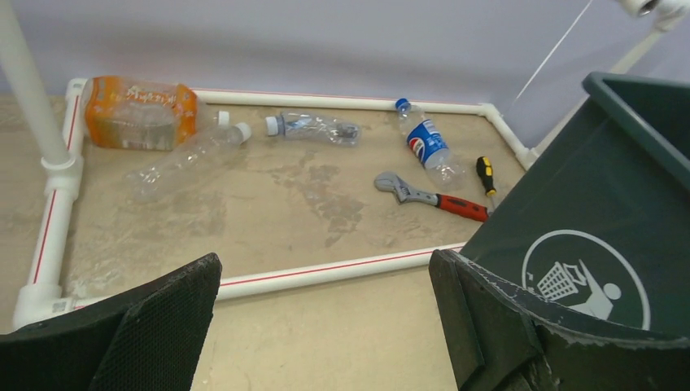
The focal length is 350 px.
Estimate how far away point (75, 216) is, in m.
0.444
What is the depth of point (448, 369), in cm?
46.8
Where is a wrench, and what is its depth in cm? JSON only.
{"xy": [389, 182], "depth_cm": 63.9}
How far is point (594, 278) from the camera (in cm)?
33.7
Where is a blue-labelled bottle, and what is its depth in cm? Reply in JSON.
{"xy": [444, 169], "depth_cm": 68.8}
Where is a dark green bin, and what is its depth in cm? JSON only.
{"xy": [583, 238], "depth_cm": 34.3}
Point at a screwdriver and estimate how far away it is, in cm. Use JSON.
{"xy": [485, 170], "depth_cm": 73.7}
